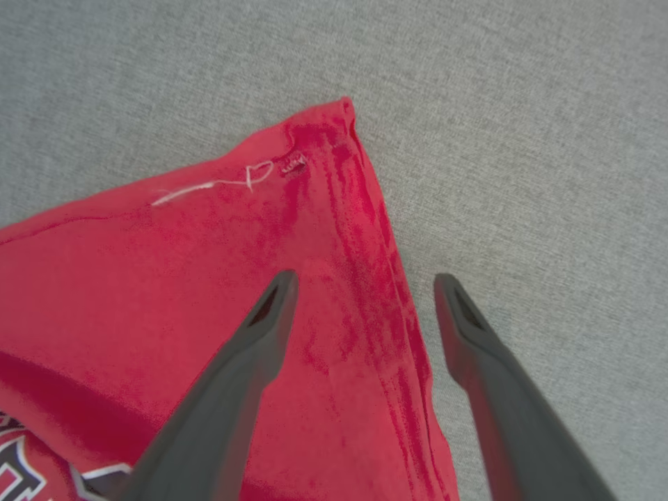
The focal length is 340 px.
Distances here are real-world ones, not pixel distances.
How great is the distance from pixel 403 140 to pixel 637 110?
0.109 meters

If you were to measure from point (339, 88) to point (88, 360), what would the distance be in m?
0.167

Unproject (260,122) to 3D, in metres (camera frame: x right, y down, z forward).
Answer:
(-0.030, -0.053, 0.142)

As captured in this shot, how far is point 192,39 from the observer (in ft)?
0.455

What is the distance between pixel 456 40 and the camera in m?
0.139

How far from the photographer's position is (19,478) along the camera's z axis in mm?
148

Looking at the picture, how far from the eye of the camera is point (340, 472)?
0.167 meters

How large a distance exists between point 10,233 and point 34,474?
0.107 meters

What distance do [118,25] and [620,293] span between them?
25.1 centimetres

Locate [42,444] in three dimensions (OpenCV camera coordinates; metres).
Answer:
(-0.132, 0.087, 0.153)

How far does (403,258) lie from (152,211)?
10.9 centimetres

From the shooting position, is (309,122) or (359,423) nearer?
(309,122)

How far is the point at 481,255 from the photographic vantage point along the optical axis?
0.150 m

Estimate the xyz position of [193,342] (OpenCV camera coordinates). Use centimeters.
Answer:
(-6.3, 4.1, 15.6)

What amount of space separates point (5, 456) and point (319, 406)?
13.9 centimetres

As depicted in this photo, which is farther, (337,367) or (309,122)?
(337,367)

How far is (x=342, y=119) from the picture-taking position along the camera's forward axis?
13.7 centimetres

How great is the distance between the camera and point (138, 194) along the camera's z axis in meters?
0.146

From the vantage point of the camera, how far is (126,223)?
0.147 meters

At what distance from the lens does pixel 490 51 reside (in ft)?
0.459
